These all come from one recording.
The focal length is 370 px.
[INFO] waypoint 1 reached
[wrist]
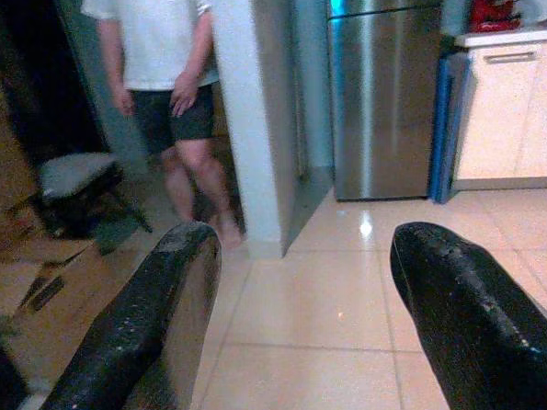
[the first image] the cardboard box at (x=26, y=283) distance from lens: 97.4 cm
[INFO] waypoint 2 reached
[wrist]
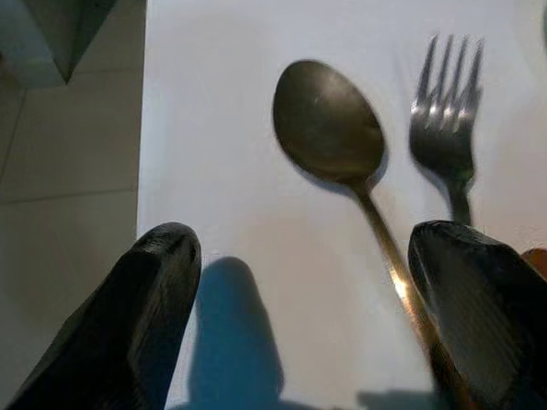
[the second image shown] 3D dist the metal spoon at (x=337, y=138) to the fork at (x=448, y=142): 4.1 cm
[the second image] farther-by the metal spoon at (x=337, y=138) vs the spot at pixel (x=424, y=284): 3.9 cm
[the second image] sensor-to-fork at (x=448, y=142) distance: 13.7 cm
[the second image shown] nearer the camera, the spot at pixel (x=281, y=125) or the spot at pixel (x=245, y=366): the spot at pixel (x=245, y=366)
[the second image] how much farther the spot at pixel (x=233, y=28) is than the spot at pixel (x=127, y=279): 10.5 cm
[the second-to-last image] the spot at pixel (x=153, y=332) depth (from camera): 6.1 cm
